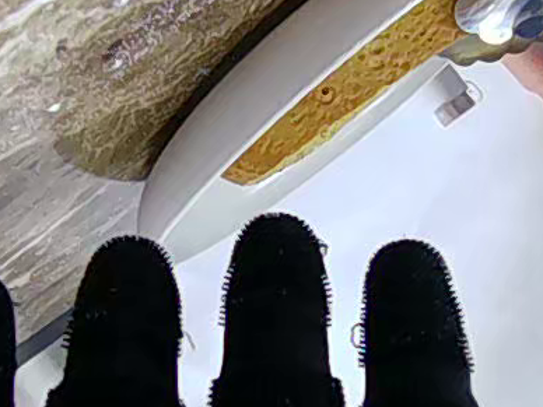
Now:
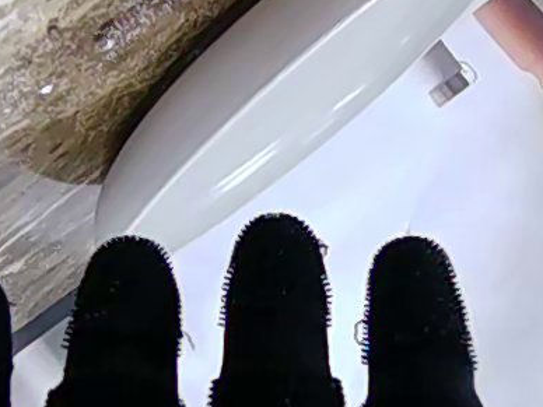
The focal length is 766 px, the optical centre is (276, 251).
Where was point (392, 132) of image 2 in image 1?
[398, 150]
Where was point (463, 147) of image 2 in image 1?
[469, 167]
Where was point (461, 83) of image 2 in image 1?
[466, 102]
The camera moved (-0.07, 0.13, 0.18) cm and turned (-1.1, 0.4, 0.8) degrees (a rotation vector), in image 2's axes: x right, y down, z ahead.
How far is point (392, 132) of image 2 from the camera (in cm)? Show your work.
Match in image 1: (398, 150)
Lens distortion: small
With the camera's turn undone = (398, 150) rotated by (1.1, -0.4, -0.8) degrees = (391, 133)
Shift in x = 391 − 392 = -1 px, too small to triangulate
Depth by eye ≈ 74.8 cm
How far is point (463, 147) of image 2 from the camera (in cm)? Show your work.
Match in image 1: (469, 167)
Lens distortion: small
With the camera's turn undone = (469, 167) rotated by (1.1, -0.4, -0.8) degrees = (462, 150)
Shift in y = 150 − 147 = 3 px, too small to triangulate
Depth by eye ≈ 75.6 cm
